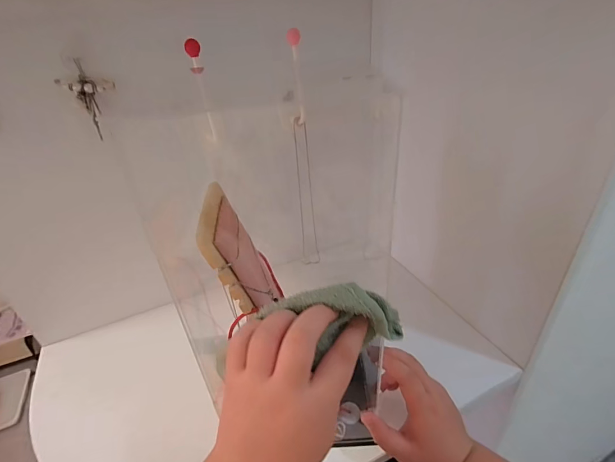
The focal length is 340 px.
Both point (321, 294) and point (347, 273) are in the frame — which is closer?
point (321, 294)

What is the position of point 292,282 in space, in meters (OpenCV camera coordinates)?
(-0.029, 0.097, 0.645)

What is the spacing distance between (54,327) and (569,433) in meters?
1.764

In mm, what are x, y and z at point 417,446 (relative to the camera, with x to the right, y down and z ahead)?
(105, 206, 328)

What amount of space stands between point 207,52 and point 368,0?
0.768 ft

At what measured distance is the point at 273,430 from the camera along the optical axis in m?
0.208

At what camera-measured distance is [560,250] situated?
0.339 metres

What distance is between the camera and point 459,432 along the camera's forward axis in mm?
343

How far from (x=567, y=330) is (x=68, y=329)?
1773mm

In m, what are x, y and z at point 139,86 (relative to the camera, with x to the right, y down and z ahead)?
(-0.211, -0.181, 0.430)

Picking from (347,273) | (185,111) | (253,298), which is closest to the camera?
(253,298)

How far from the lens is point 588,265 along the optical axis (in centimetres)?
146.7

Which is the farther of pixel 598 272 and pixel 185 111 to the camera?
pixel 598 272

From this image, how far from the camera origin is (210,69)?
466 millimetres

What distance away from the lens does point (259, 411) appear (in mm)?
211

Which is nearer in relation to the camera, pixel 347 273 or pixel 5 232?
pixel 5 232

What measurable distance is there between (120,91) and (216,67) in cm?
12.7

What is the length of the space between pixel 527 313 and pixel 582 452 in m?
1.442

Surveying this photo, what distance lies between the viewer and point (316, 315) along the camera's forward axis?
21.6 centimetres

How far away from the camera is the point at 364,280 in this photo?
2.014 ft

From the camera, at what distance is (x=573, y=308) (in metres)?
1.480

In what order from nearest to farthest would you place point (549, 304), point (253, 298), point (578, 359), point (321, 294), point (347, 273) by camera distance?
1. point (321, 294)
2. point (253, 298)
3. point (549, 304)
4. point (347, 273)
5. point (578, 359)

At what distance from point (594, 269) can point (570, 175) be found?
152.4 centimetres
